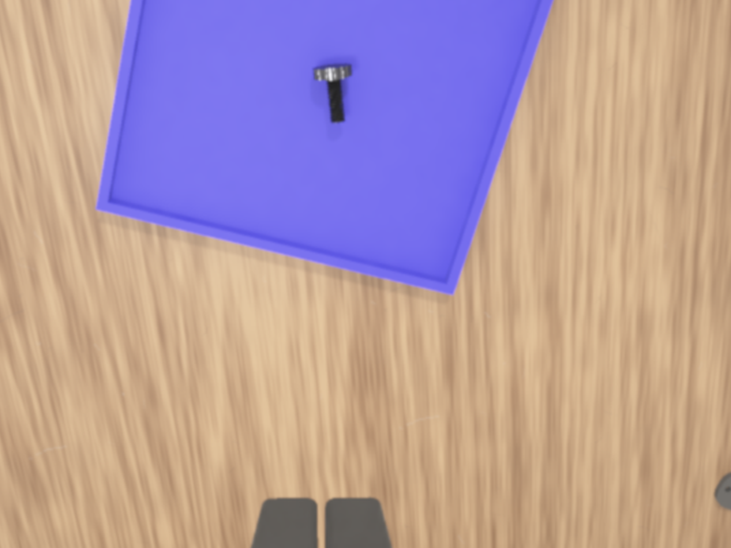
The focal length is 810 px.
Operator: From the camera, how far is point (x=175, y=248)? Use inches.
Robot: 17.2
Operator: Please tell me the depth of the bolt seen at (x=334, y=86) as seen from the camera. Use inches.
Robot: 15.6
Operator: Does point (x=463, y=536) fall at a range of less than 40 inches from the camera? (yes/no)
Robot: Yes.
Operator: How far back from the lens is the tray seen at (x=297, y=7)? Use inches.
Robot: 15.5
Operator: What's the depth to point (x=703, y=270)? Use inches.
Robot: 18.1
